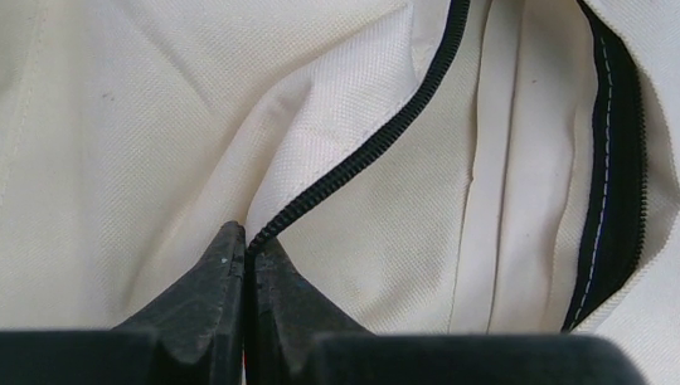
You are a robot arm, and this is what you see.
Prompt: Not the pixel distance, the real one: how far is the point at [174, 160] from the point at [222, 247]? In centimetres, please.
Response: 5.1 cm

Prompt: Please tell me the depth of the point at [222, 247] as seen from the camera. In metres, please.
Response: 0.121 m

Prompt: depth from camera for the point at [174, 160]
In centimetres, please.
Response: 16.0 cm

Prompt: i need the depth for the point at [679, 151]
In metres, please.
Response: 0.216 m

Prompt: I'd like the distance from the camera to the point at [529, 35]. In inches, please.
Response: 8.1 in

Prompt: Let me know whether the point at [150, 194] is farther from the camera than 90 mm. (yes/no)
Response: yes

